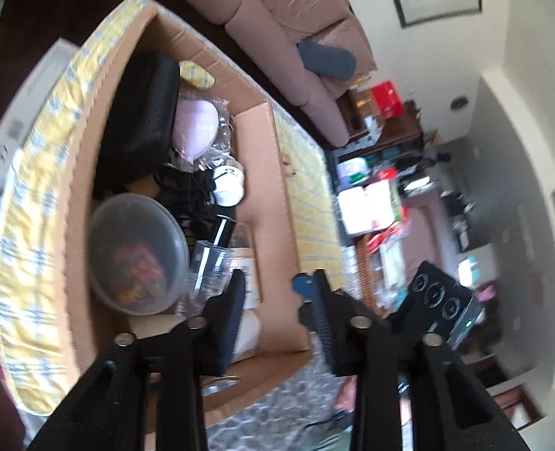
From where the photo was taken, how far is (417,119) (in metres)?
2.252

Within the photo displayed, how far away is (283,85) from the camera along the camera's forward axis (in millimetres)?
1021

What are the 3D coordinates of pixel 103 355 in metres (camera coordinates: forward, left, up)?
(0.056, 0.058, -0.044)

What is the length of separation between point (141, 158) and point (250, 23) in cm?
92.1

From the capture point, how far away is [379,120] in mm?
2098

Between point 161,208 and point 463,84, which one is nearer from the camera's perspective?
point 161,208

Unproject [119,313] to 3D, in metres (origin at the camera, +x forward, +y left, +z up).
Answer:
(0.151, 0.123, -0.070)

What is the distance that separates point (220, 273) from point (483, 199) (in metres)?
4.459

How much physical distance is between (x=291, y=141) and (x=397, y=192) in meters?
0.618

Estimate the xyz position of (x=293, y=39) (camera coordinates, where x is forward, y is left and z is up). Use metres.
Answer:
(1.153, -0.098, 1.127)

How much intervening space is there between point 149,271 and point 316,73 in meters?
1.681

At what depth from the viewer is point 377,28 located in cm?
137.7

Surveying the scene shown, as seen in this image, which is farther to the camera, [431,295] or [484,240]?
[484,240]

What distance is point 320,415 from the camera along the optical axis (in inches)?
14.87

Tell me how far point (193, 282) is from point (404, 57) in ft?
8.438

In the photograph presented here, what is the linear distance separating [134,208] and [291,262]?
173 mm

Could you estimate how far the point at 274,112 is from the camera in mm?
572

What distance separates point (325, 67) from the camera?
1.287 m

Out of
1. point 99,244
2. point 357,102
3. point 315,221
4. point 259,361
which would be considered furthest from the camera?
point 357,102

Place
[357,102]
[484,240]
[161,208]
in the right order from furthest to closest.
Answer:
[484,240] → [357,102] → [161,208]

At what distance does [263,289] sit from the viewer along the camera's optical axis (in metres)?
0.275

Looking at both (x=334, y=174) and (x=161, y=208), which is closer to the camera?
(x=161, y=208)

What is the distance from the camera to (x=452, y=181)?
3224 mm
